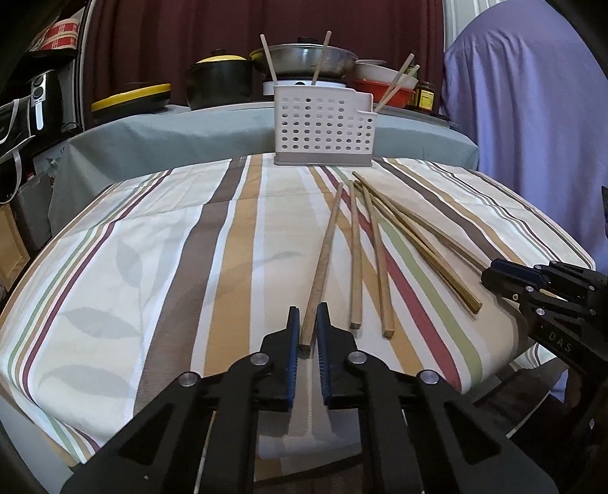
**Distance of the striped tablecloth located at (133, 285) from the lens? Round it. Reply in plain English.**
From the viewpoint of this photo, the striped tablecloth located at (133, 285) is 6 in away.

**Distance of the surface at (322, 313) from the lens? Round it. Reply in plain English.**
From the viewpoint of this photo, the surface at (322, 313) is 4 in away.

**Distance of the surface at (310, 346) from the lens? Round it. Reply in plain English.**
From the viewpoint of this photo, the surface at (310, 346) is 5 in away.

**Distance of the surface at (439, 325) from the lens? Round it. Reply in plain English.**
From the viewpoint of this photo, the surface at (439, 325) is 5 in away.

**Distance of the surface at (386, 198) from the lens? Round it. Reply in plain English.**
From the viewpoint of this photo, the surface at (386, 198) is 11 in away.

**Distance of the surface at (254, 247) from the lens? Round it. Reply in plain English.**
From the viewpoint of this photo, the surface at (254, 247) is 7 in away.

